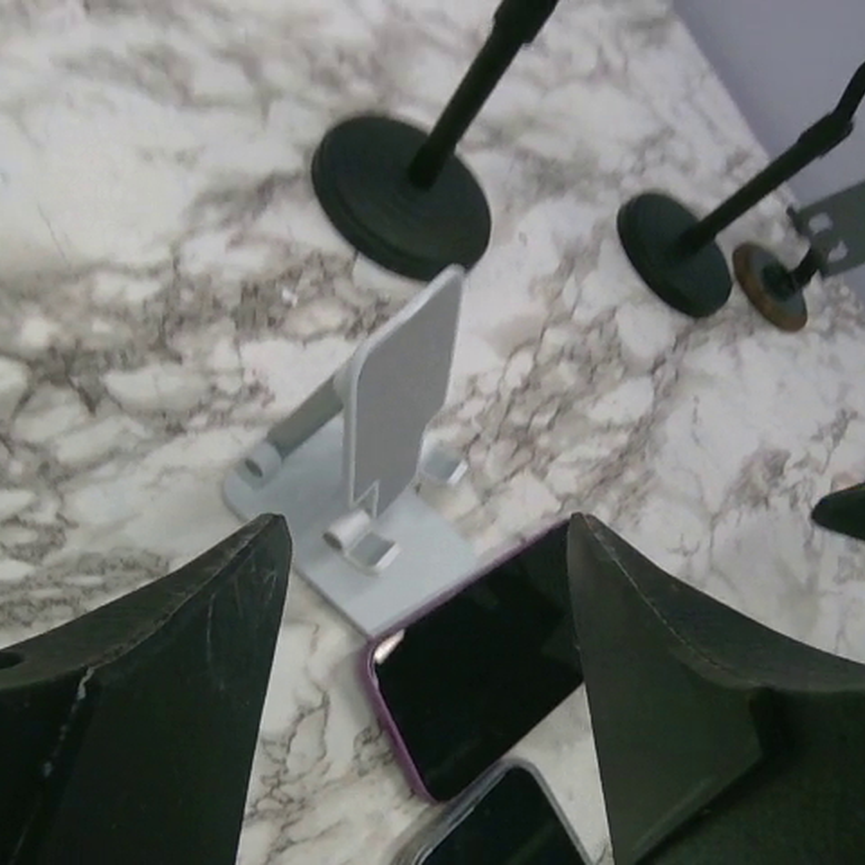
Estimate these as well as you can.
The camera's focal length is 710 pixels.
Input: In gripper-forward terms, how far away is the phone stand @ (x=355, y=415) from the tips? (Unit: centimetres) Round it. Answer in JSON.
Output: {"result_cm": 6}
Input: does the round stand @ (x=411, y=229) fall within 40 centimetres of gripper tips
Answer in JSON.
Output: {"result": true}
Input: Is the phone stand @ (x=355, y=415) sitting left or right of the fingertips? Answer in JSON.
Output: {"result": "left"}
